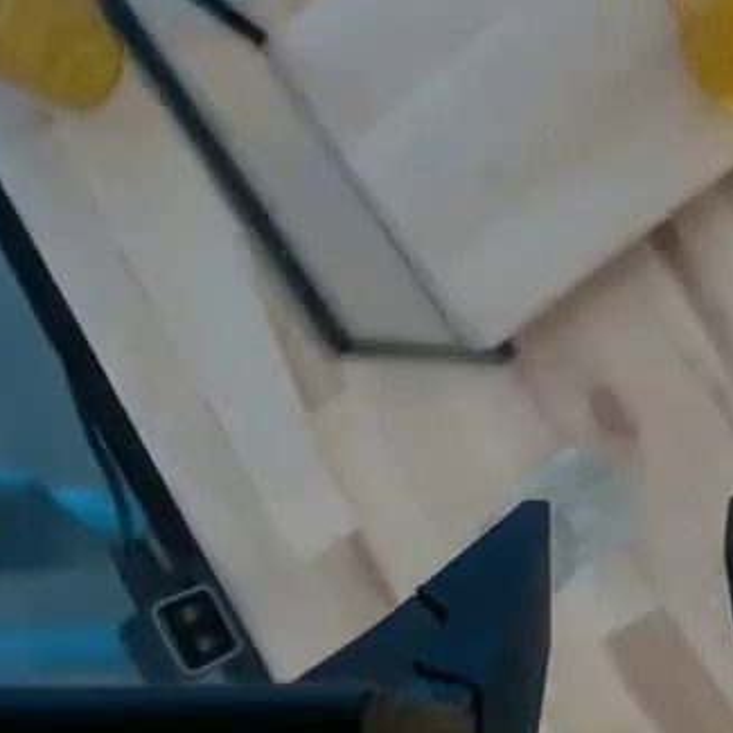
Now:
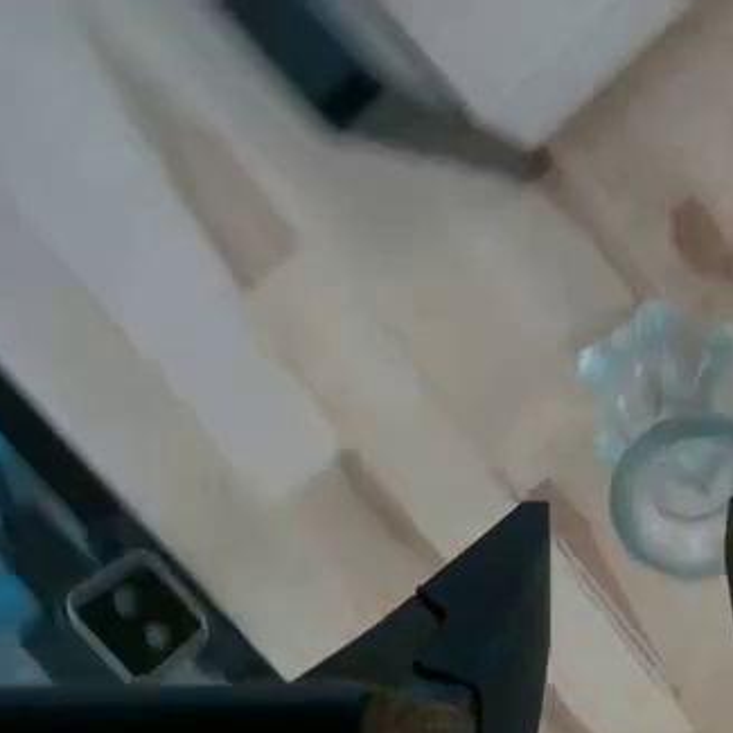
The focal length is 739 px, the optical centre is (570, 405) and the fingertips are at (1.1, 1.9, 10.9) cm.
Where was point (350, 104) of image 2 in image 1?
[344, 344]
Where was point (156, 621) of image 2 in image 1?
[206, 634]
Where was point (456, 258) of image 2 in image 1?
[440, 412]
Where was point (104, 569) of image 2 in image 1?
[180, 593]
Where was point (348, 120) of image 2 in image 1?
[348, 349]
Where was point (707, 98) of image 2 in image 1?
[617, 321]
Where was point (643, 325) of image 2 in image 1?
[566, 462]
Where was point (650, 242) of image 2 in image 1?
[574, 409]
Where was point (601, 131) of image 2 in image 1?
[547, 336]
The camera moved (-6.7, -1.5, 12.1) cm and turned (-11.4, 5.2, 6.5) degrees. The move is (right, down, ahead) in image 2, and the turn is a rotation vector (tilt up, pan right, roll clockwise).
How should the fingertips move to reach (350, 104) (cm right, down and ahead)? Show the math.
Same point in image 1: (344, 344)
Lens distortion: small
Without the rotation = (344, 344) rotated by (11.4, -5.2, -6.5) degrees = (244, 219)
Parallax in y = 219 − 104 = 115 px
Pixels from centre = 219 − 405 = -186 px
Depth = (focal length × move down − pixels from centre × move ahead) ÷ parallax = (739 × (-1.5) − (-186) × 12.1) ÷ 115 = (-1108.5 − (-2250.6)) ÷ 115 = 1142.1 ÷ 115 = 9.9 cm
Right of the camera = (x − centre x) × depth ÷ focal length = (350 − 570) × 9.9 ÷ 739 = -2.9 cm
Down from the camera = (y − centre y) × depth ÷ focal length = (104 − 405) × 9.9 ÷ 739 = -4.0 cm
Offset = (right, down, depth) − fingertips = (-2.9, -4.0, 9.9) − (1.1, 1.9, 10.9) = (-4.0, -5.9, -1.0) cm
If I closed now, would that point be between the fingertips? no
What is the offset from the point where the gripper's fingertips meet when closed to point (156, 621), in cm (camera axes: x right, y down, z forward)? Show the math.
Same point in image 1: (206, 634)
Lens distortion: small
Without the rotation = (206, 634) rotated by (11.4, -5.2, -6.5) degrees = (159, 530)
Parallax in y = 530 − 621 = -91 px
Pixels from centre = 530 − 405 = 125 px
Depth = (focal length × move down − pixels from centre × move ahead) ÷ parallax = (739 × (-1.5) − 125 × 12.1) ÷ (-91) = (-1108.5 − 1512.5) ÷ (-91) = -2621 ÷ (-91) = 28.8 cm
Right of the camera ≈ -16.3 cm
Down from the camera ≈ 8.5 cm
Offset = (right, down, depth) − fingertips = (-16.3, 8.5, 28.8) − (1.1, 1.9, 10.9) = (-17.4, 6.6, 17.9) cm
If I closed now, would that point be between the fingertips? no
